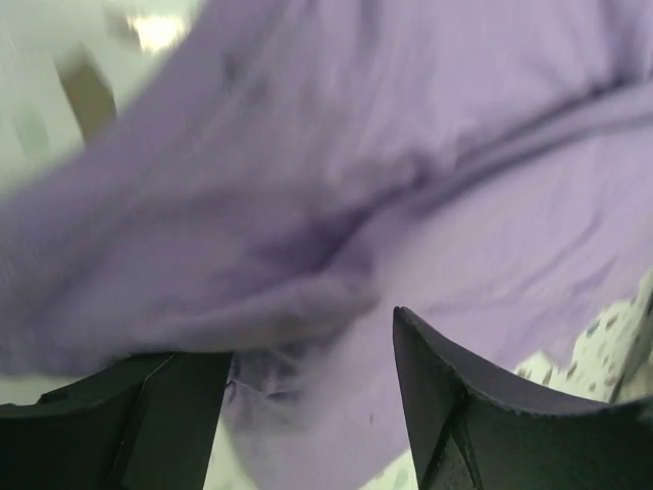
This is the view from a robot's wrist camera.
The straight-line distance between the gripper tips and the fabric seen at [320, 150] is 6 centimetres.
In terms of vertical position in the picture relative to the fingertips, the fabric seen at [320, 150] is further up.
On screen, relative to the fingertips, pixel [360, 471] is lower.
